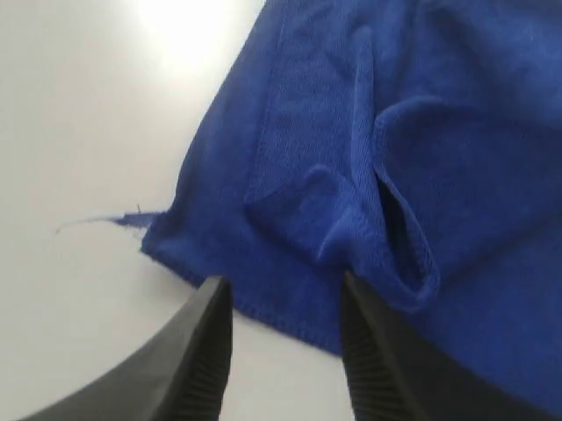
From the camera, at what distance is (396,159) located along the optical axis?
28.0cm

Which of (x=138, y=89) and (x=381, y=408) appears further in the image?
(x=138, y=89)

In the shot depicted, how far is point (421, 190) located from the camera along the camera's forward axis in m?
0.277

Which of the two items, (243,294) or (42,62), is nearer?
(243,294)

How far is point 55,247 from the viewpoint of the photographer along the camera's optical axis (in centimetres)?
25.7

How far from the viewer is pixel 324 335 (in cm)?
23.7

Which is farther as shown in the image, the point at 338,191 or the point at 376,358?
the point at 338,191

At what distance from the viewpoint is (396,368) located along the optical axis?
0.073m

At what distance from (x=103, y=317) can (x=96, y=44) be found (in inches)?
7.86

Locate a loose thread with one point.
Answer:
(88,221)

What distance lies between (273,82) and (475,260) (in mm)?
177

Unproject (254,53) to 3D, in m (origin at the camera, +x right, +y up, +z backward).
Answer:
(-0.019, 0.101, -0.320)

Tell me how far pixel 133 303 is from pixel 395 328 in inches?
7.64

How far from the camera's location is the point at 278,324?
0.795 feet

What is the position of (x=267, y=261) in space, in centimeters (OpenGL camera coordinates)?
(-0.7, -4.2, -25.7)

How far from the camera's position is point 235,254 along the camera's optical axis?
0.847ft

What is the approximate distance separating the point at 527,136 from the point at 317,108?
5.63 inches

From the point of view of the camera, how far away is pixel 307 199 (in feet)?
0.900
